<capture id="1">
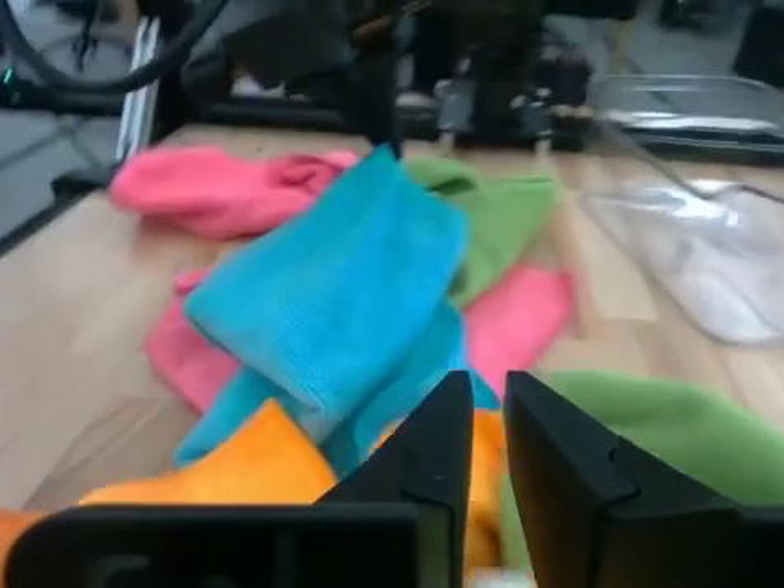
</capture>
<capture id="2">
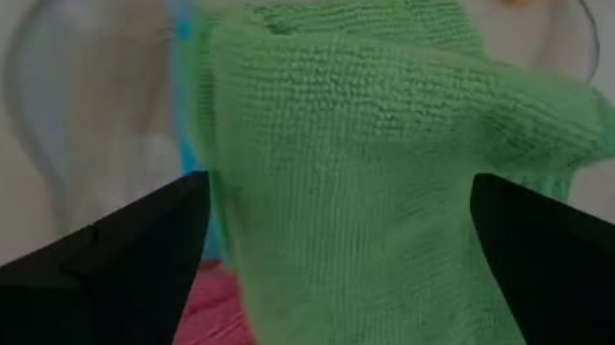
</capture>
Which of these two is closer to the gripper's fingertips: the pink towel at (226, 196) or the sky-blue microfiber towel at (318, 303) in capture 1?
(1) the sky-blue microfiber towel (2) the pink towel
1
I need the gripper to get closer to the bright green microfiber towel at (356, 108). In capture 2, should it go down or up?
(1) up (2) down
1
